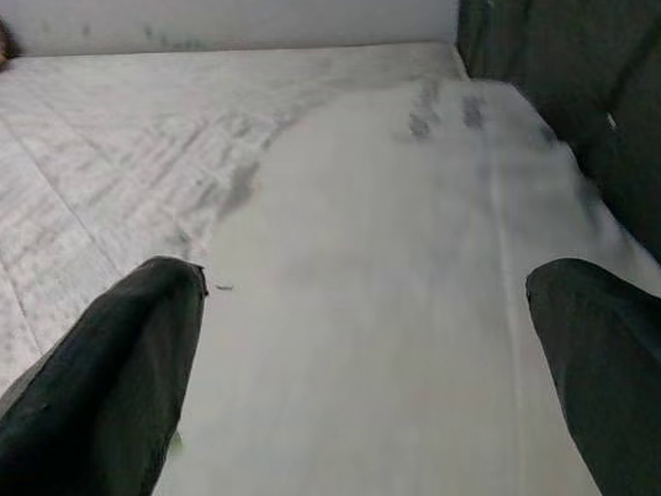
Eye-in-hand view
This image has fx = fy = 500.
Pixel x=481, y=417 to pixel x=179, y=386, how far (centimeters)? Close to 13.6 centimeters.
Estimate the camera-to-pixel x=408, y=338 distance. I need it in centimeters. 22.3 centimeters or so.
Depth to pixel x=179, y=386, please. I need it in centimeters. Somewhere near 9.0 centimeters.
